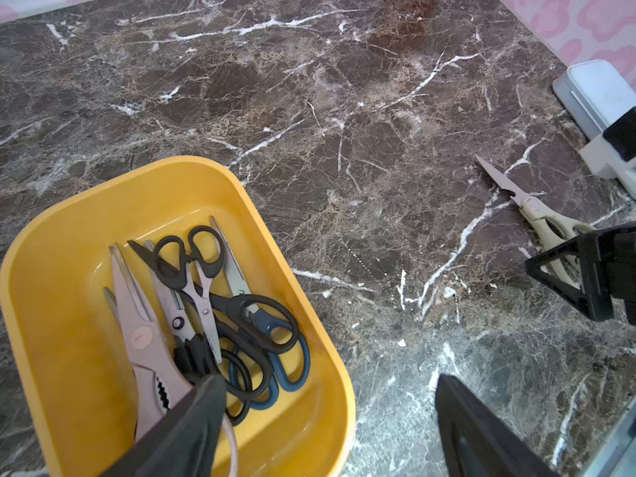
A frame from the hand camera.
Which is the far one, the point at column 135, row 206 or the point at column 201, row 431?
the point at column 135, row 206

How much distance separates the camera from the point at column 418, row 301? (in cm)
approximately 26.3 centimeters

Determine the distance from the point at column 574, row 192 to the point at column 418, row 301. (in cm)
approximately 26.6 centimeters

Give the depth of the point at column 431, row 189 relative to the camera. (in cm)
approximately 30.6 centimeters

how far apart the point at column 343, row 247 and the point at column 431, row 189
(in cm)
approximately 12.8 centimeters

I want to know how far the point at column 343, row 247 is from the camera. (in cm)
approximately 27.4 centimeters

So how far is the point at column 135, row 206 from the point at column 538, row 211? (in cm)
approximately 41.6 centimeters

